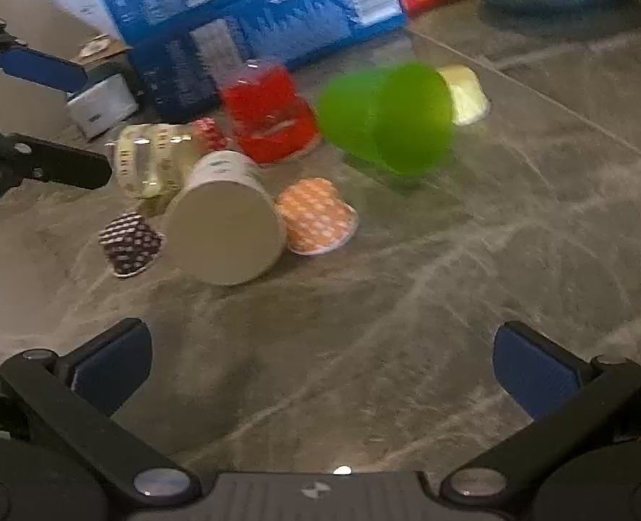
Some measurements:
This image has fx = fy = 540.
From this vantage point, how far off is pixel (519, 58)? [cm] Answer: 42.0 centimetres
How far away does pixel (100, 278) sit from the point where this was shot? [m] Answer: 0.402 metres
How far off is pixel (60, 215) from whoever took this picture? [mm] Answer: 527 millimetres
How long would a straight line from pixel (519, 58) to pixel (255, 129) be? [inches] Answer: 9.3 inches
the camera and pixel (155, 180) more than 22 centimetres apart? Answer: yes
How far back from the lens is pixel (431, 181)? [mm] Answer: 342 millimetres
